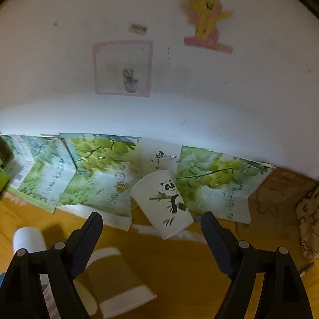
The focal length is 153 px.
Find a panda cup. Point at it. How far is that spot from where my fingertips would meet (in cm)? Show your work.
Where the fingertips would meet: pixel (152, 215), depth ≈ 12.9 cm
Panda cup: pixel (162, 200), depth ≈ 19.7 cm
Ahead = object depth - fingertip depth = 19.7 - 12.9 = 6.8 cm
Right of the fingertips ≈ 1.3 cm
Down from the fingertips ≈ -0.1 cm
Distance = √(ahead² + right² + down²) = √(6.8² + 1.3² + (-0.1)²) = 6.9 cm
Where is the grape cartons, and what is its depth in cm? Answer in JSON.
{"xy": [98, 172], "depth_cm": 29.6}
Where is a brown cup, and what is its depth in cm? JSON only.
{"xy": [113, 277], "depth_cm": 13.4}
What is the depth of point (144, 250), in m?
0.208
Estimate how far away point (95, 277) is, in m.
0.139
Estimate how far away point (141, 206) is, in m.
0.211
